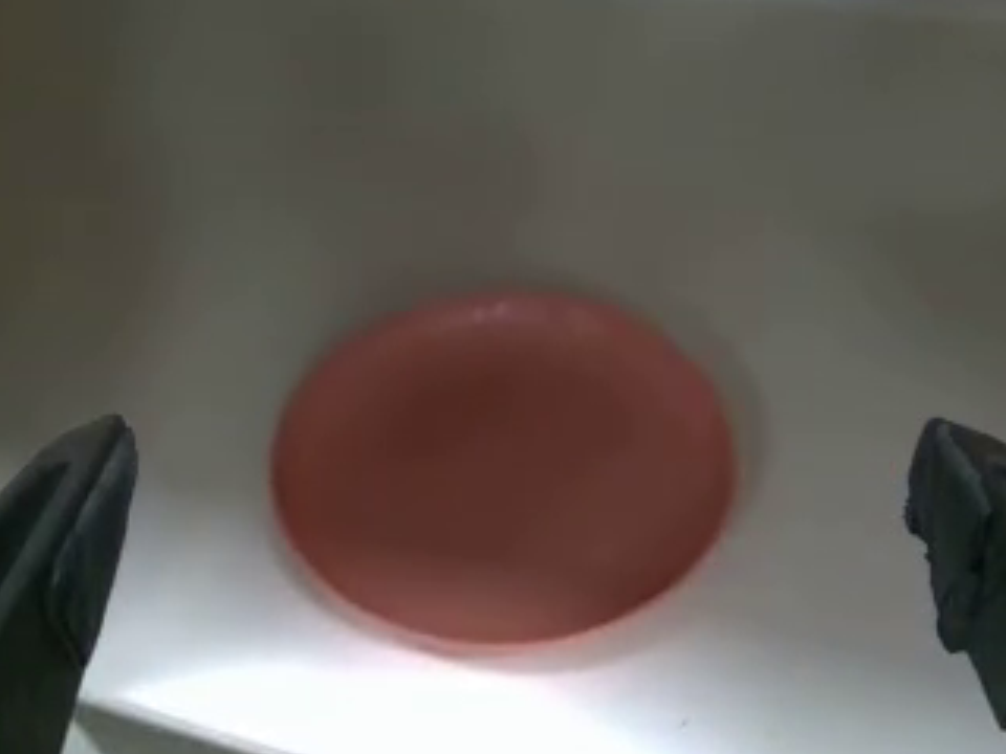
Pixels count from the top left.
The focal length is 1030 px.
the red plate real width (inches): 6.2
